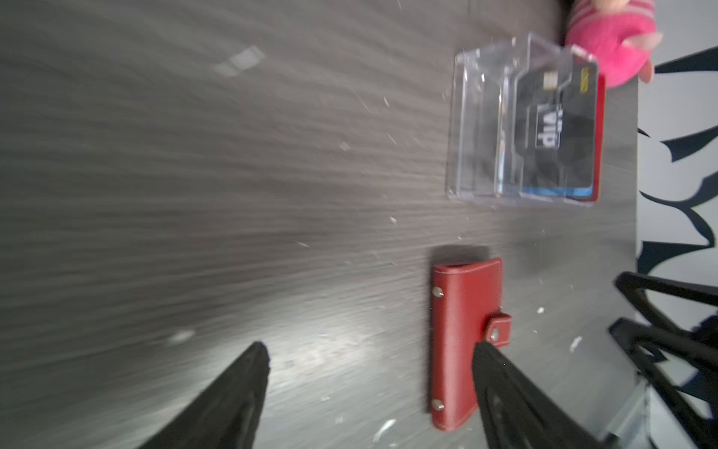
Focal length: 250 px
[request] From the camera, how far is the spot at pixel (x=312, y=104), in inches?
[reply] 5.4
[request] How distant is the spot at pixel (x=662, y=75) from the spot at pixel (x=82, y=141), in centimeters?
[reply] 83.2
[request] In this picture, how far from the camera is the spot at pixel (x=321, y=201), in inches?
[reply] 5.5
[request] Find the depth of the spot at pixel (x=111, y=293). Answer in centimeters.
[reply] 9.5
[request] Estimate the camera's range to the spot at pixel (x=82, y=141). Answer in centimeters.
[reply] 9.0
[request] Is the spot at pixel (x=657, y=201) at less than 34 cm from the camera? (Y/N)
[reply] N
